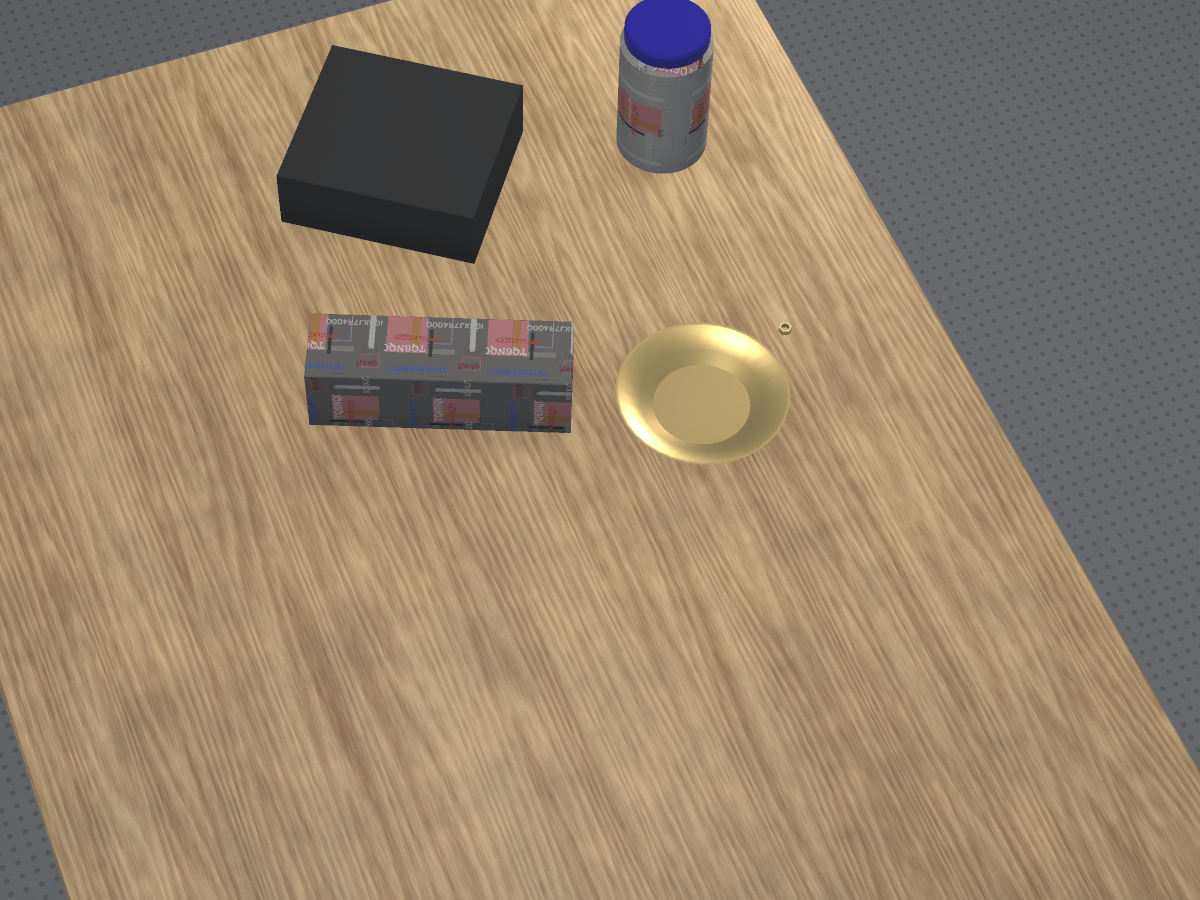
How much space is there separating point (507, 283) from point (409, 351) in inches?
6.28

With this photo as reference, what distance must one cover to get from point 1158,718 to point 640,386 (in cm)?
49.6

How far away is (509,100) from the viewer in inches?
97.29

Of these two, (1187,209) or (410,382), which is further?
(1187,209)

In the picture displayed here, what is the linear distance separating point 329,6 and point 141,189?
1.240 meters

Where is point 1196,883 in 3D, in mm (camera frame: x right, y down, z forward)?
(440, 320, 2132)

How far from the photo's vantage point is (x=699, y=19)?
2.409 metres

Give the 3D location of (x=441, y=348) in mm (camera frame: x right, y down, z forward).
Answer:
(-127, -81, 2312)

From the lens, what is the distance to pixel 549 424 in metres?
2.341

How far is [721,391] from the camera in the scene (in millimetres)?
2373

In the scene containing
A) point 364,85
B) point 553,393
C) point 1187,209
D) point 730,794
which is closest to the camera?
point 730,794

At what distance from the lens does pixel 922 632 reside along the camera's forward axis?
225.0 centimetres

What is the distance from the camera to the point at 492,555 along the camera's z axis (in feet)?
7.489

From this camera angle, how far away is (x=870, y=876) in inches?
83.87

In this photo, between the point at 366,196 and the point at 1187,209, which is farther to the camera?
the point at 1187,209

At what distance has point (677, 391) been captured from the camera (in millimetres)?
2372

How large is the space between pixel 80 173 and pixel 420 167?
0.306 metres
